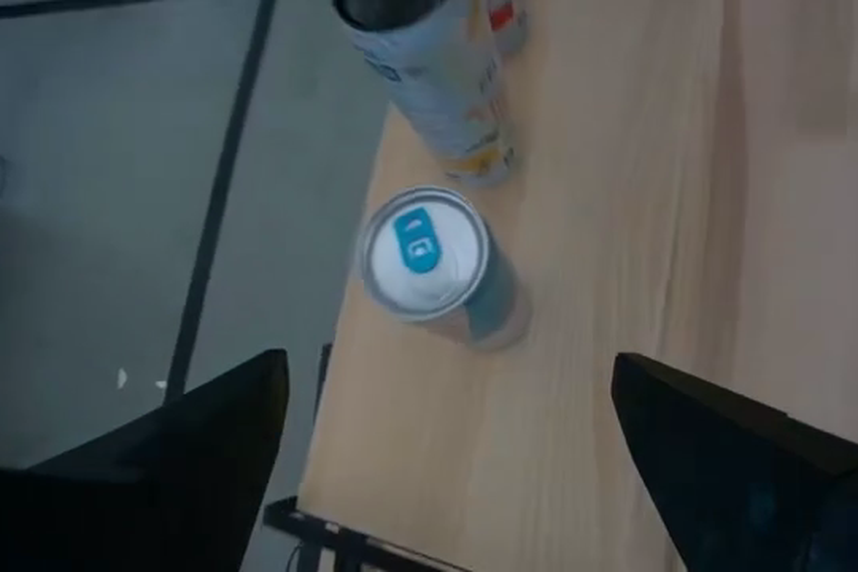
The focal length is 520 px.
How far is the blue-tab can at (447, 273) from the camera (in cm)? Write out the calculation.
Physical size ≈ 4.8 cm
Edges: (387, 310), (496, 244)
Size in pixels = √((496 - 387)² + (310 - 244)²) = 127 px
Depth = focal length × physical size / size in pixels = 520 × 4.8 / 127 = 19.7 cm
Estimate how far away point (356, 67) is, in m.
1.618
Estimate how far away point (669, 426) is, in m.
0.088
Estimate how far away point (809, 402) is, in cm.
37.0
